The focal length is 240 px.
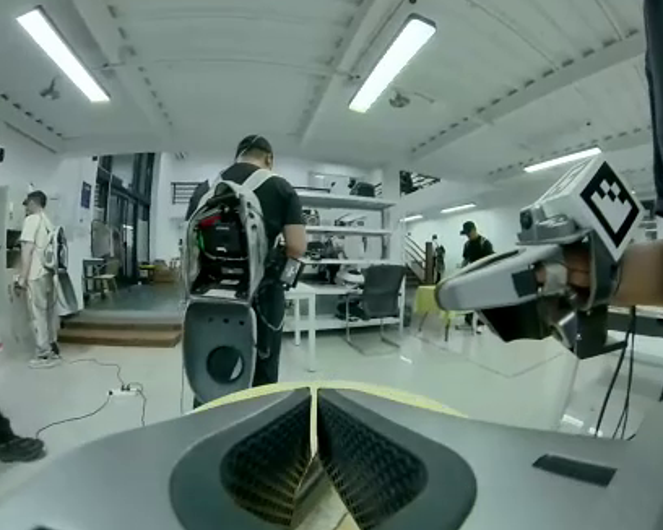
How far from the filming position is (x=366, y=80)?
1.908 m

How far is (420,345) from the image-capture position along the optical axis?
297.1 centimetres

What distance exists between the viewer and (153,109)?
7.200 ft

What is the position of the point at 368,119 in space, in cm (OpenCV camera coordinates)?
(52.8, -202.4, 314.7)

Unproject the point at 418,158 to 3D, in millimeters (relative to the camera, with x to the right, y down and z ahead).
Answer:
(1548, -1880, 4079)

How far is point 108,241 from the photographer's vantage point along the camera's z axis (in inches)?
147.88

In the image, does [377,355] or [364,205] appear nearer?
[377,355]

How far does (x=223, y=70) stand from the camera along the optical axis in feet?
6.514

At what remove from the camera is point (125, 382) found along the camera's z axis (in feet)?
5.029

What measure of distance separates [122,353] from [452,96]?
476.6cm

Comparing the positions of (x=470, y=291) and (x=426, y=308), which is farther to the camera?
(x=426, y=308)

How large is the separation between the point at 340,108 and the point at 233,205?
2.754 meters

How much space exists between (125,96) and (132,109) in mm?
276

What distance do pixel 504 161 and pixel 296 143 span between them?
12.955ft

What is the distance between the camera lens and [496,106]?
8.012 ft

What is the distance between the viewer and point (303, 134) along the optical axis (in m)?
3.368

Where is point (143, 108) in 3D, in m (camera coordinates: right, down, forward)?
(-2.000, -1.739, 1.979)

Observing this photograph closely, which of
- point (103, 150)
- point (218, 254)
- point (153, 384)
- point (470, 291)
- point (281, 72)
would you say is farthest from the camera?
point (103, 150)

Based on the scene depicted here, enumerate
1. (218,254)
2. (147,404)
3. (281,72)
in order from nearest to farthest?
1. (218,254)
2. (147,404)
3. (281,72)

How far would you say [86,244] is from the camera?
10.574 feet

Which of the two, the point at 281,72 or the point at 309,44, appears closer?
the point at 309,44

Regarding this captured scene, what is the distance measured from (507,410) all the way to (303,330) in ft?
8.160

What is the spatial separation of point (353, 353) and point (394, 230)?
2096 millimetres
